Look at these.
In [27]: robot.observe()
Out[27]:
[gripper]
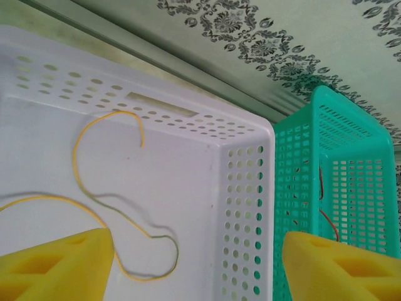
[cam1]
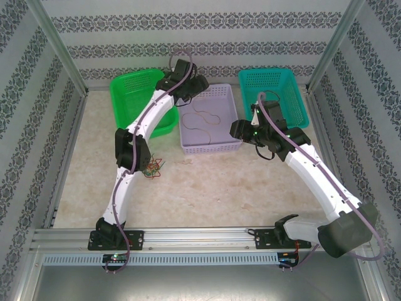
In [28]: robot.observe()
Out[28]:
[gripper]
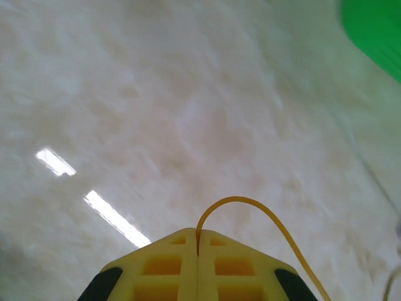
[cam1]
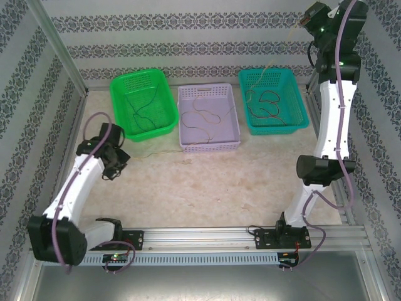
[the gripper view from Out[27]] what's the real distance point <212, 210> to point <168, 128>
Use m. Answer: 0.117
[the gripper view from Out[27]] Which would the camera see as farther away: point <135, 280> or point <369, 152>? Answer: point <369, 152>
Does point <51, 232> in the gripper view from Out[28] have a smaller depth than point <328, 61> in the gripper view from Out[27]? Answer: yes
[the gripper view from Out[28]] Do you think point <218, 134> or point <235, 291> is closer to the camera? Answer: point <235, 291>
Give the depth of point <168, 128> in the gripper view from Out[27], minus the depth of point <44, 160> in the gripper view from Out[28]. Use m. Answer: 0.077
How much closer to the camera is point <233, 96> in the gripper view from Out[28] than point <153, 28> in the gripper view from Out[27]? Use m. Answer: 0.078
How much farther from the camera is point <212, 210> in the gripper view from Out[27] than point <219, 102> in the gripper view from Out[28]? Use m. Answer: 0.099
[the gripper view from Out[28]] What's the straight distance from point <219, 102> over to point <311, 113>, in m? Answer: 0.088
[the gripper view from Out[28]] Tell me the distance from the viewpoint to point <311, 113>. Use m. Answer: 0.225
